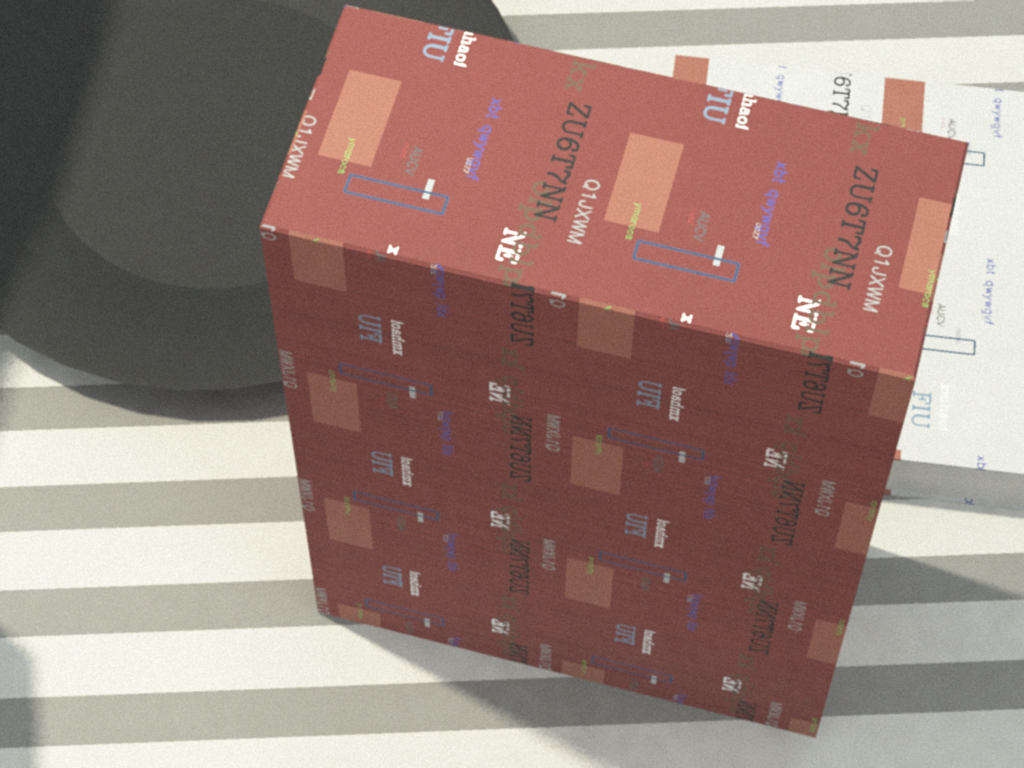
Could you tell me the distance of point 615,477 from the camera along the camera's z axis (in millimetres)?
631

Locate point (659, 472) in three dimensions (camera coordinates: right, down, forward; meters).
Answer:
(0.036, 0.022, 0.623)

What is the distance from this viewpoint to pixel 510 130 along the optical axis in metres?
0.59

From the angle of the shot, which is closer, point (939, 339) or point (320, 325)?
point (320, 325)

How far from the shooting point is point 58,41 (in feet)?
2.79

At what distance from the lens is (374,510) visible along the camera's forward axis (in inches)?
26.93

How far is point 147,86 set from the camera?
84.4cm

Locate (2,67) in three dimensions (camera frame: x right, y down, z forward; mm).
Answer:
(-167, -104, 840)

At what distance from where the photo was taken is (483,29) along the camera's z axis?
843 mm

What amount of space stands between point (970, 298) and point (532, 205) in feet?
0.81

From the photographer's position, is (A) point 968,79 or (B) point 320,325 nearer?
(B) point 320,325

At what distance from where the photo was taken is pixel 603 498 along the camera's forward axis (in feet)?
2.11

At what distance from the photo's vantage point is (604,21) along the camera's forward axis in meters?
0.86

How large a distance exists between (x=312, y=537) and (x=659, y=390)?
156 mm

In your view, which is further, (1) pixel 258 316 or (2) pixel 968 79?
(2) pixel 968 79

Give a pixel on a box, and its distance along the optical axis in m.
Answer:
(598, 359), 0.584 m

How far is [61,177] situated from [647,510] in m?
0.28

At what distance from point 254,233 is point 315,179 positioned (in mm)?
238
